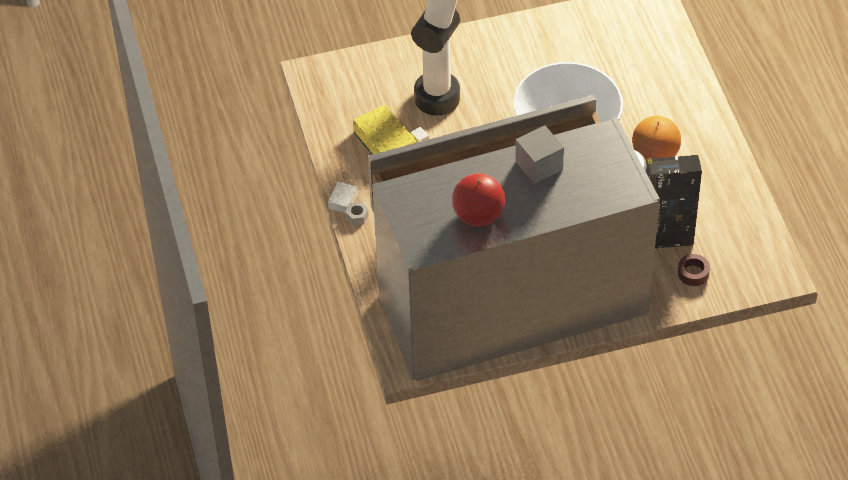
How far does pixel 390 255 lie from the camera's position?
3.526m

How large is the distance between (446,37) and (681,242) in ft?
1.639

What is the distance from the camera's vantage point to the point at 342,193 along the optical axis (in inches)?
151.16

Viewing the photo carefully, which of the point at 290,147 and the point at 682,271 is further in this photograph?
the point at 290,147

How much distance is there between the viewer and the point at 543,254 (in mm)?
3489

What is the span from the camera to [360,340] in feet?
15.484

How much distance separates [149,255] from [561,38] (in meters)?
1.187

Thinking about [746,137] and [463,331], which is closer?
[463,331]

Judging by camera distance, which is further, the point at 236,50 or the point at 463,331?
the point at 236,50

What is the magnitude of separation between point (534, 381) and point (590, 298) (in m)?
1.052

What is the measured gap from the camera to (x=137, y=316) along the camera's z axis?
4766mm

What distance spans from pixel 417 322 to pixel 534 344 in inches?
9.26

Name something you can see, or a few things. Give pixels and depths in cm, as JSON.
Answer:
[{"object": "nut", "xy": [354, 209], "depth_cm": 383.2}, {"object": "sponge", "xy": [381, 131], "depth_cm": 390.0}]

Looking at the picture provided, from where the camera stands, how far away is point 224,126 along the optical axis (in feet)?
16.642

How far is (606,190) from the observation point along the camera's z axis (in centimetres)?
349.6

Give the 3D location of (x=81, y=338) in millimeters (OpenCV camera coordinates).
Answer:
(-682, 196, 4735)

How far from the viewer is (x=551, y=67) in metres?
3.932

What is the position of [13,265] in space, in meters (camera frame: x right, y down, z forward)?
(-0.837, 0.052, 4.852)
